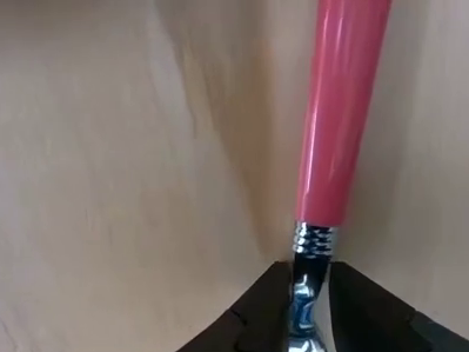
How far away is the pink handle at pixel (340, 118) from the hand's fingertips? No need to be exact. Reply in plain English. The straight-line distance between the gripper tips and the pink handle at pixel (340, 118) is 5 cm.
